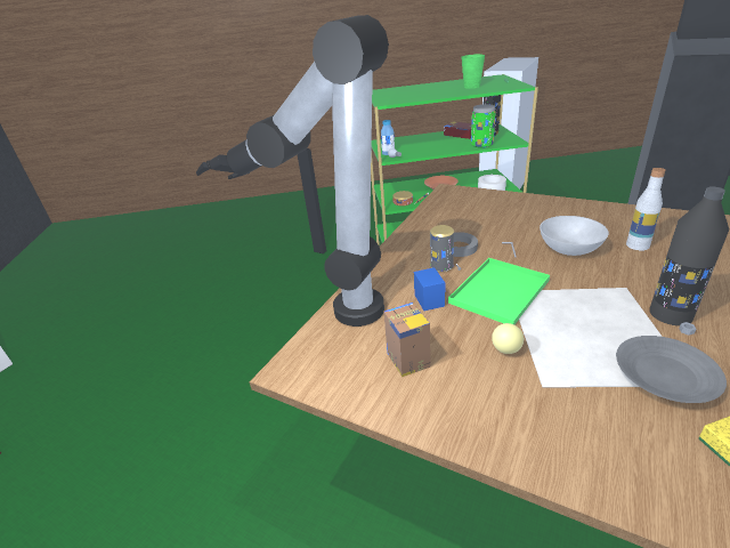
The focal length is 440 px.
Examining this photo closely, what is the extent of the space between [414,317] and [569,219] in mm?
735

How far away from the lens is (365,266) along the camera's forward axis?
3.384 feet

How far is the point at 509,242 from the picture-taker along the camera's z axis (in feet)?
4.525

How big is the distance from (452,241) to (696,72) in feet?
3.744

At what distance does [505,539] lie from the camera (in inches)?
52.22

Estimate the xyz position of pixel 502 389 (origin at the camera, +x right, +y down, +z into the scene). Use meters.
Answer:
(0.278, 0.235, 0.900)

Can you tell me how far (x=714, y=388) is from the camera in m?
0.834

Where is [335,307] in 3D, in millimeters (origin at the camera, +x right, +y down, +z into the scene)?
(-74, 85, 1124)

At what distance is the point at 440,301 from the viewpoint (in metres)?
1.133

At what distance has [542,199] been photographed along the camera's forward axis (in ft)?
5.331

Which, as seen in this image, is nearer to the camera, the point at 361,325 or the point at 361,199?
the point at 361,199

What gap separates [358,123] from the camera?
85.1 cm

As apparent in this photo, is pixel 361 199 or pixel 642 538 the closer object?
pixel 642 538

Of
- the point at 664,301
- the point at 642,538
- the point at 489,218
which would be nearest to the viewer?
the point at 642,538

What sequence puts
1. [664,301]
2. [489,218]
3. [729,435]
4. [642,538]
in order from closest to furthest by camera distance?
[642,538], [729,435], [664,301], [489,218]

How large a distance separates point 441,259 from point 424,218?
1.182 feet

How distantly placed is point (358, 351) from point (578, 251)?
2.261ft

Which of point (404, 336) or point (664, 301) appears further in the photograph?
point (664, 301)

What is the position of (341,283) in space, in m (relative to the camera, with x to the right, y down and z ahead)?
(-0.056, 0.023, 1.059)

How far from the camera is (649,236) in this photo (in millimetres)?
1259

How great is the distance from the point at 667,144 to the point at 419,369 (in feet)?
4.763

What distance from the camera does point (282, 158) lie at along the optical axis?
961mm

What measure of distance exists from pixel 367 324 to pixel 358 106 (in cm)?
52.1
